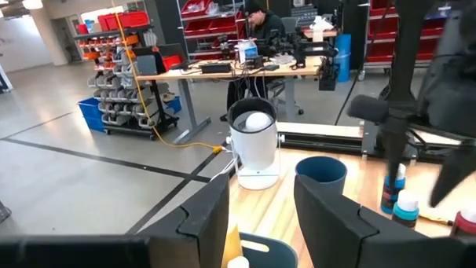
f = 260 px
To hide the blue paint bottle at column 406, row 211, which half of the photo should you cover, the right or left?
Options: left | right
right
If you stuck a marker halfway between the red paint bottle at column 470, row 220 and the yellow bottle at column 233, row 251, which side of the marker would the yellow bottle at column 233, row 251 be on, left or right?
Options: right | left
left
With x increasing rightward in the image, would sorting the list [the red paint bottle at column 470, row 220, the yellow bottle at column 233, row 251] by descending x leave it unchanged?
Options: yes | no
yes
